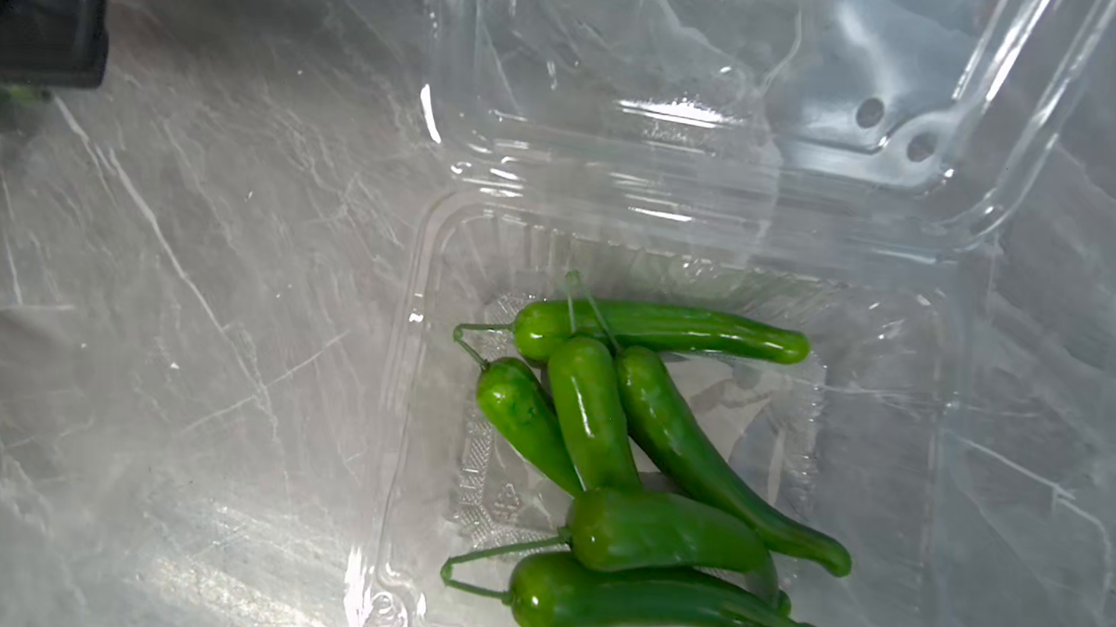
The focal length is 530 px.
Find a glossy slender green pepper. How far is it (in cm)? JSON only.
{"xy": [584, 386], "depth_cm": 17.9}
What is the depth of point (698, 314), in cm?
20.3
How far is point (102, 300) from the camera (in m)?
0.209
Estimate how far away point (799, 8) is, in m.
0.230
